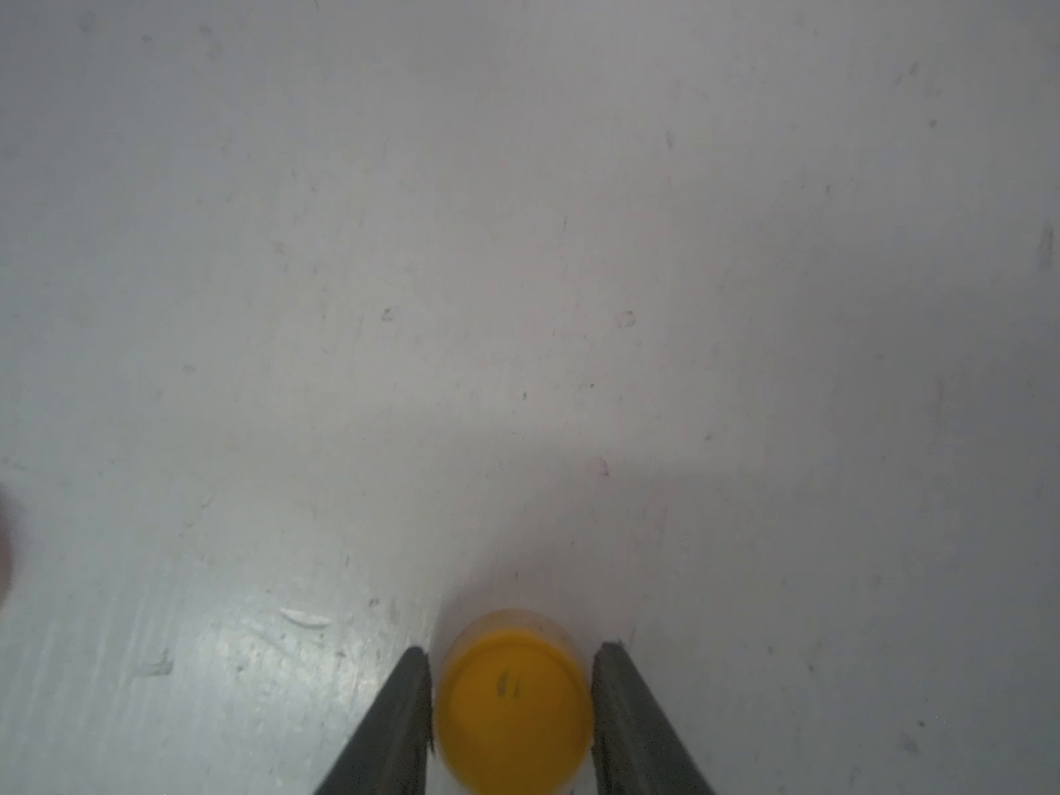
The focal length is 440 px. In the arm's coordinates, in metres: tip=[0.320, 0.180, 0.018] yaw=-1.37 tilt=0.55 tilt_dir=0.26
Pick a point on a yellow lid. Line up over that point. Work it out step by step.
Yellow lid: pixel (511, 707)
Going straight down, the gripper lands at: (512, 672)
Gap right in the picture ≈ -0.001 m
Gap up in the picture ≈ -0.003 m
Picture right, in the arm's axes = (cos(yaw), sin(yaw)) = (cos(-1.37), sin(-1.37)) = (0.199, -0.980)
Picture up, in the arm's axes = (-sin(yaw), cos(yaw)) = (0.980, 0.199)
Move = gap right × picture right + gap up × picture up = -0.001 × (0.199, -0.980) + (-0.003) × (0.980, 0.199) = (-0.003, 0.000) m
New position = tip + move = (0.320, 0.180) + (-0.003, 0.000) = (0.317, 0.180) m
Distance to move = √((-0.003)² + 0.000²) = 0.003 m
Lined up already (within 0.02 m)? 0.003 < 0.02, so yes
